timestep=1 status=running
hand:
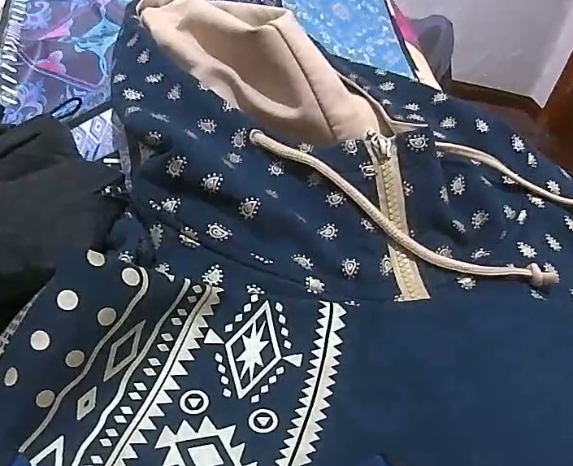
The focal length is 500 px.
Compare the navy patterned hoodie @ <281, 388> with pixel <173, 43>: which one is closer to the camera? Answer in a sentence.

Between the navy patterned hoodie @ <281, 388> and pixel <173, 43>, the one more in the foreground is the navy patterned hoodie @ <281, 388>.

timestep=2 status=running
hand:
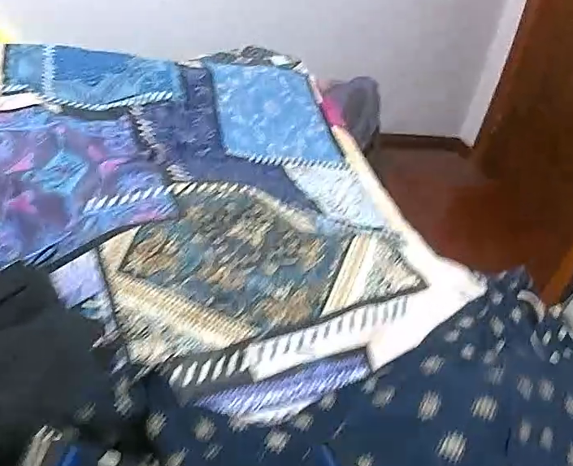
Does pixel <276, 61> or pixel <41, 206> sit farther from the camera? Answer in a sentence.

Of pixel <276, 61> and pixel <41, 206>, the one farther from the camera is pixel <276, 61>.

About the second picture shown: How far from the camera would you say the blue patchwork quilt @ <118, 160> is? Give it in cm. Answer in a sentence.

The photo places the blue patchwork quilt @ <118, 160> at a depth of 44.2 cm.

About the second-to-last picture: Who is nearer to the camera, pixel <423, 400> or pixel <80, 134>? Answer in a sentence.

Between pixel <423, 400> and pixel <80, 134>, the lens is nearest to pixel <423, 400>.

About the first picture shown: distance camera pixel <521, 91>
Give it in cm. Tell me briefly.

The distance from the camera to pixel <521, 91> is 208.1 cm.

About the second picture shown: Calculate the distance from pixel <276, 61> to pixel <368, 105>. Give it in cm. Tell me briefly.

The distance of pixel <276, 61> from pixel <368, 105> is about 77.4 cm.

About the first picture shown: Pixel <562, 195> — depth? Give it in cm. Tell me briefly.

From the lens, pixel <562, 195> is about 29.4 cm away.

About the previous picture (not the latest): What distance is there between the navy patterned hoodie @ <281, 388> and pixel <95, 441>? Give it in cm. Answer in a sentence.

Measured point to point, the navy patterned hoodie @ <281, 388> and pixel <95, 441> are 8.0 cm apart.

